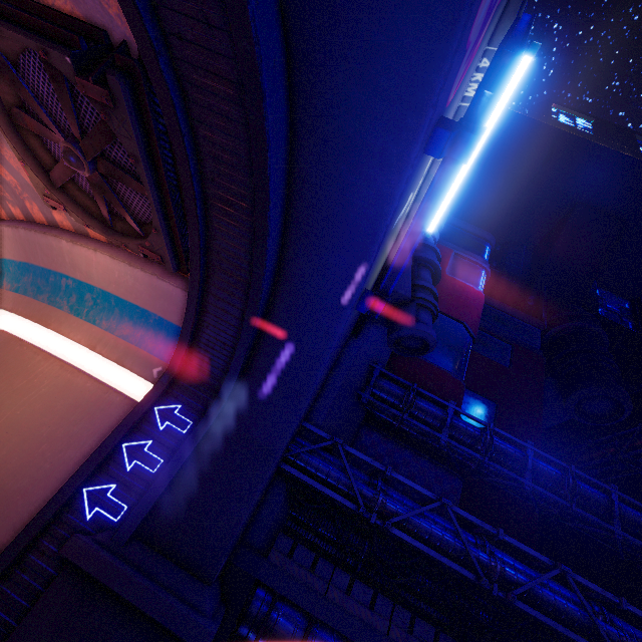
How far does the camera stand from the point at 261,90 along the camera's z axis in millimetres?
5047

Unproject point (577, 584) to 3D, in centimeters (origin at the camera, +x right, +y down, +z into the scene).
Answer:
(2528, 2597, 3166)

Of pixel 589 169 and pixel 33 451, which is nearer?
pixel 33 451

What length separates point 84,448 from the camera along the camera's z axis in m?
10.7

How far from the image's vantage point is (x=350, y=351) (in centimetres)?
1936

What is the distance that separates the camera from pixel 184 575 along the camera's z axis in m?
8.77

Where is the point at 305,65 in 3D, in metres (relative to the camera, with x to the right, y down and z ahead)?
(-0.25, -4.12, 5.18)

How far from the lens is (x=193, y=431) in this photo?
421 inches

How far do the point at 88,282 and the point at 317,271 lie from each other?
10.1 meters

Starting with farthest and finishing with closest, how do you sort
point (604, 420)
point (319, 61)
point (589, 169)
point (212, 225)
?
1. point (589, 169)
2. point (604, 420)
3. point (212, 225)
4. point (319, 61)

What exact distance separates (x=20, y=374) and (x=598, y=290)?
272 feet

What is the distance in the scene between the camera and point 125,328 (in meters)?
12.6

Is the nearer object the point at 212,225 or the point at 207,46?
the point at 207,46

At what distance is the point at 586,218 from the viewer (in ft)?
180

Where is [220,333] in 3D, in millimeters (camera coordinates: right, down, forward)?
(-3489, 434, 11109)

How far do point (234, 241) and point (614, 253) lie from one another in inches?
2951

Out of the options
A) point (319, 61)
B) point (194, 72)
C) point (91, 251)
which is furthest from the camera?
point (91, 251)

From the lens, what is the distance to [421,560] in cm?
1323

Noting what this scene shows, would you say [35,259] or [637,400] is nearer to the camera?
[35,259]

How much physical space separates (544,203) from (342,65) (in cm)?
6820

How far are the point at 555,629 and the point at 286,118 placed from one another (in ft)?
60.9

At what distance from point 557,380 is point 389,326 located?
34804 mm

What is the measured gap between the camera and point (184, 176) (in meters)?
7.69
